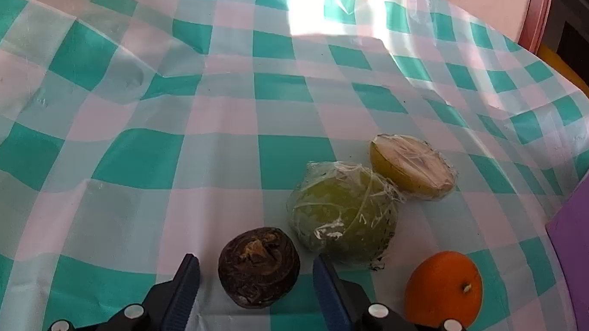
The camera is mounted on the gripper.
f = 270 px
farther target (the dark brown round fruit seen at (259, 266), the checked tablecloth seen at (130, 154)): checked tablecloth
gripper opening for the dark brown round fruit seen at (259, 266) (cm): 3.7
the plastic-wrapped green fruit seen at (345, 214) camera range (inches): 4.6
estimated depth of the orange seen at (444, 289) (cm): 9.0
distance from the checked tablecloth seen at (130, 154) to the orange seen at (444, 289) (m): 0.204
